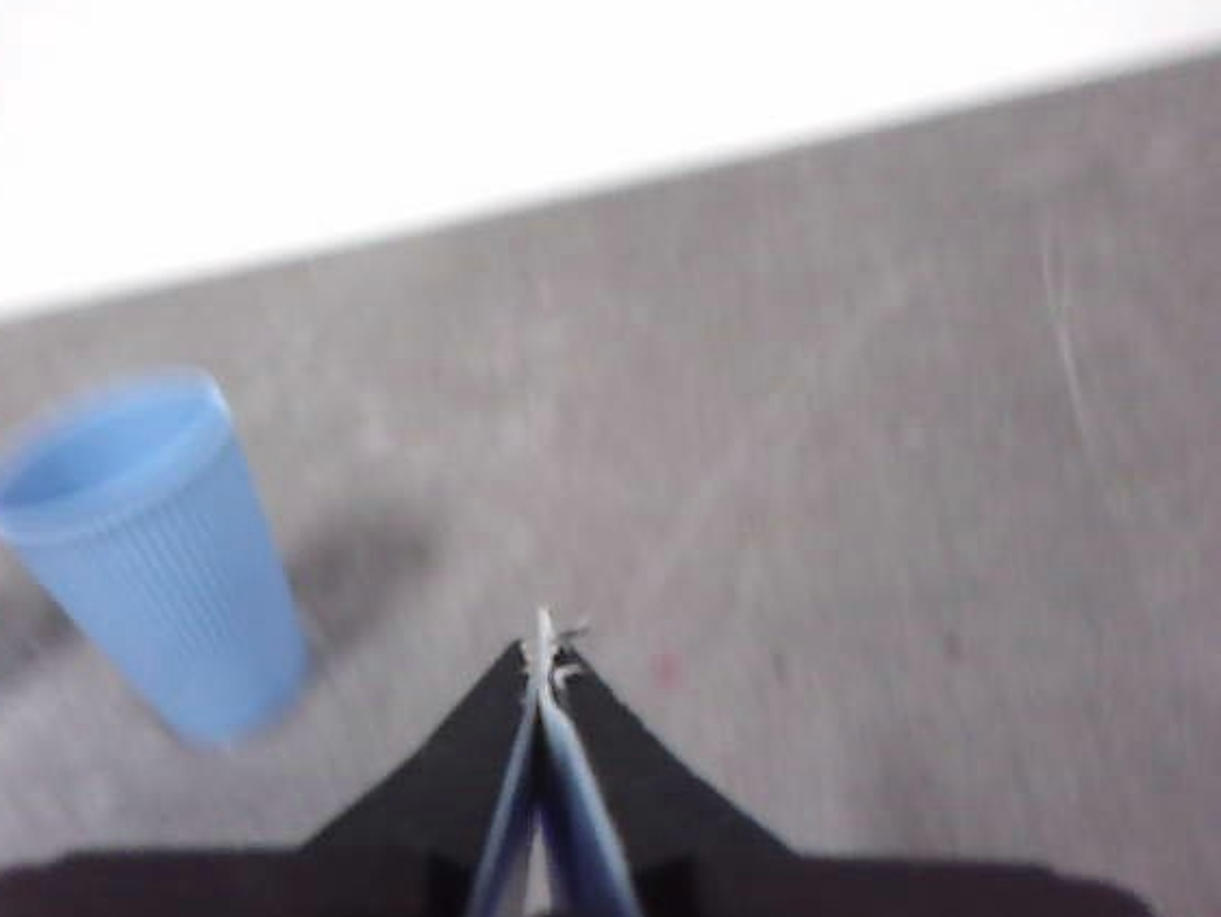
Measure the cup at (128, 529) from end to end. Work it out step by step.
Physical size ≈ 13.0 cm
Opposite edges: (81, 398), (205, 741)
Apparent size = √((205 - 81)² + (741 - 398)²) = 365 px
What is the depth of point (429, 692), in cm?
34.4
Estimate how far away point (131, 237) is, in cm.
79.7
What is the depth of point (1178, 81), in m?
0.619
